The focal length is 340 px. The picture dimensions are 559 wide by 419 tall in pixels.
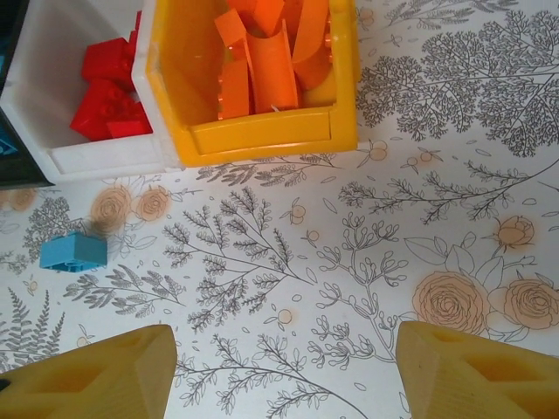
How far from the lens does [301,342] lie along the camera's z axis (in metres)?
0.210

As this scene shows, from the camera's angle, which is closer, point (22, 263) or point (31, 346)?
point (31, 346)

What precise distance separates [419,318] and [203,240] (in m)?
0.153

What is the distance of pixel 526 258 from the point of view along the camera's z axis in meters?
0.188

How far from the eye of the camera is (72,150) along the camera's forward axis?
0.825 ft

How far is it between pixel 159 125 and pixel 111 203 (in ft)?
0.337

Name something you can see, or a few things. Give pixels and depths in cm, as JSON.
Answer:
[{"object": "orange-yellow bin", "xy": [262, 135], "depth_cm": 21.7}, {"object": "white bin", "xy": [105, 157], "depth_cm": 24.7}, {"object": "blue brick", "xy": [73, 252], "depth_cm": 24.1}]

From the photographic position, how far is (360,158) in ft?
0.765

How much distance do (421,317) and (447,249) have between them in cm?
4.3

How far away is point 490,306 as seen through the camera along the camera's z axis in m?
0.187

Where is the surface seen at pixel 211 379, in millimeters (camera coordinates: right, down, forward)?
(-45, 110, 219)

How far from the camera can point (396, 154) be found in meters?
0.227

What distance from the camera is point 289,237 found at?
23.1cm

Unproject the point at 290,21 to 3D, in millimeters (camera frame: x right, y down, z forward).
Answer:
(6, -140, 252)

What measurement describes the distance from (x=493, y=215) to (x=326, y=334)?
0.122m

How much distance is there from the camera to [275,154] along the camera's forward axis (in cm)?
22.3

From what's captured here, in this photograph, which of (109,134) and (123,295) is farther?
(109,134)

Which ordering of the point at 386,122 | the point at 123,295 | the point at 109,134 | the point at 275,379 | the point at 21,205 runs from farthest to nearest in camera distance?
the point at 21,205
the point at 109,134
the point at 123,295
the point at 386,122
the point at 275,379
